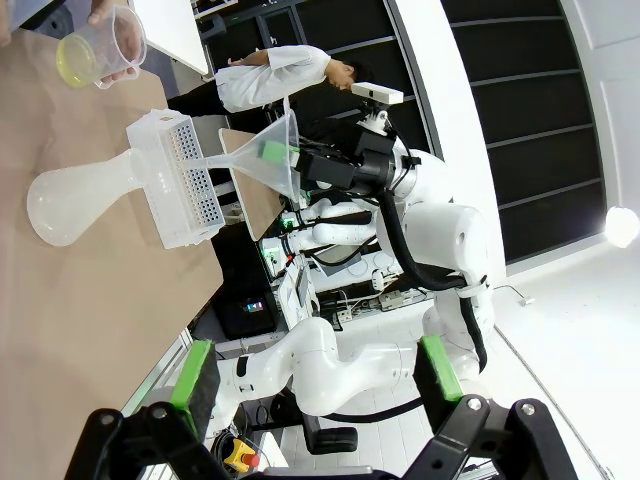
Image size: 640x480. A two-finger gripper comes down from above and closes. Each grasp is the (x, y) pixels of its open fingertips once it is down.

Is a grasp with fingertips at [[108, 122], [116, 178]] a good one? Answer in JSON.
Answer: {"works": false, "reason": "finger_hits_object"}

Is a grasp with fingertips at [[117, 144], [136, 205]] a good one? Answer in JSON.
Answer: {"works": true}

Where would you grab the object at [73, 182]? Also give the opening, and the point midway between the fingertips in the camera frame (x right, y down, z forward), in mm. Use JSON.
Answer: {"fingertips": [[116, 146], [121, 206]], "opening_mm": 78, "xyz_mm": [-233, -82, 371]}

